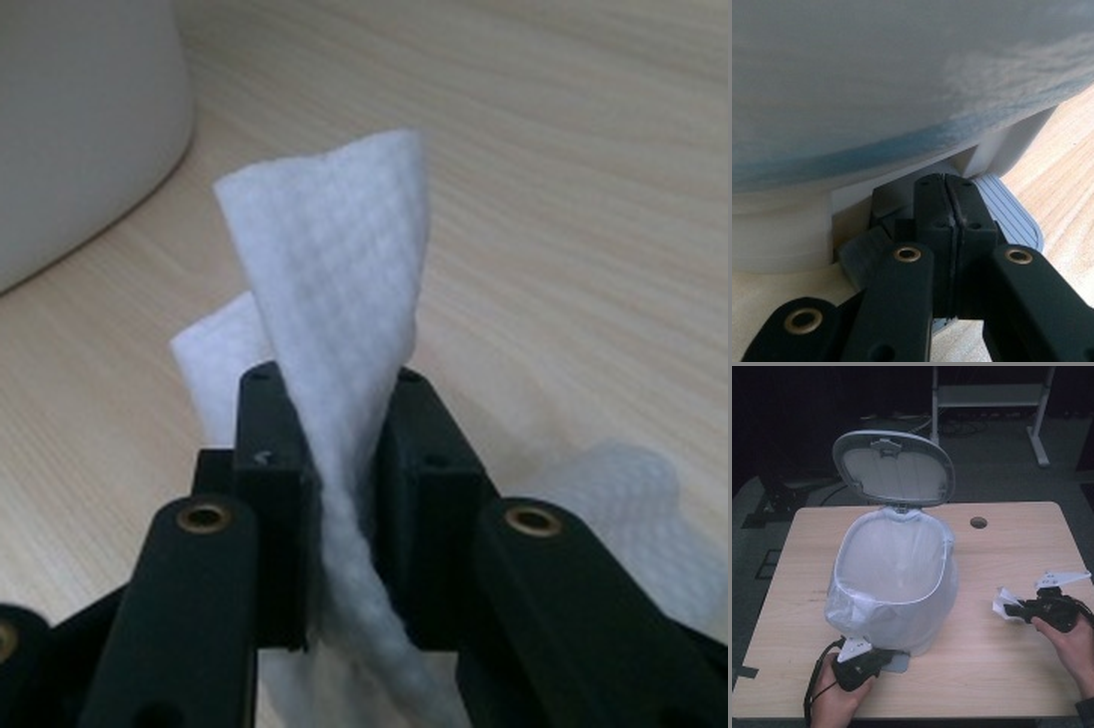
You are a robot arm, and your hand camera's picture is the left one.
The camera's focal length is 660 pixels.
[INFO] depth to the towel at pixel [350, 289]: 9 cm
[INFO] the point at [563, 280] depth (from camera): 20 cm
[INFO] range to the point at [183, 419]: 18 cm
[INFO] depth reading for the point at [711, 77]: 24 cm
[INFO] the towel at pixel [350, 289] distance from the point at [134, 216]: 16 cm
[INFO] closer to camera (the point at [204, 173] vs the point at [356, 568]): the point at [356, 568]
